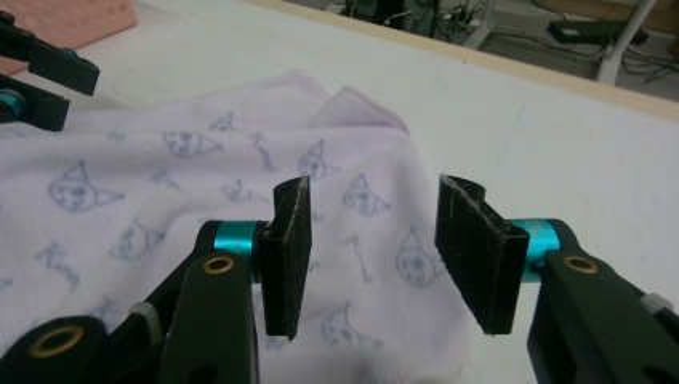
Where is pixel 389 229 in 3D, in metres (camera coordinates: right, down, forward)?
(0.029, 0.021, 0.196)

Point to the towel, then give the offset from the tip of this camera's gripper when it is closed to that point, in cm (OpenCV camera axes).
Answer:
(199,183), offset (-9.6, -1.2, 10.5)

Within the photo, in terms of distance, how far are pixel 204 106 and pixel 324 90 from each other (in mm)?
108

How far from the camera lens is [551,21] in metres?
1.882

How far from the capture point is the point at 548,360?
0.067 m

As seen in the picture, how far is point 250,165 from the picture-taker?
0.223 metres

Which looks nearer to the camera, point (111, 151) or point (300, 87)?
point (111, 151)

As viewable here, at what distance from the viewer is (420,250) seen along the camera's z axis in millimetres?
187

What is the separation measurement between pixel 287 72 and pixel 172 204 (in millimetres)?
208

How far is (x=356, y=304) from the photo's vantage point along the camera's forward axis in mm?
171

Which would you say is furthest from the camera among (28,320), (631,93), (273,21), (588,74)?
(588,74)

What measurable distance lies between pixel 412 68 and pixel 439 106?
0.221 feet

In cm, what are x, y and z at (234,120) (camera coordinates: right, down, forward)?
(-8.7, -5.9, 29.1)

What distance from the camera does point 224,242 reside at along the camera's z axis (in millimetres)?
73

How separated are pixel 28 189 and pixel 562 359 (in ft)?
0.861

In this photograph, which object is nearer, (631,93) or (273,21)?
(631,93)

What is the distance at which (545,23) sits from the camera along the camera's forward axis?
6.364 feet

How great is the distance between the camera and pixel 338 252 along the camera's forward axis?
0.187 meters
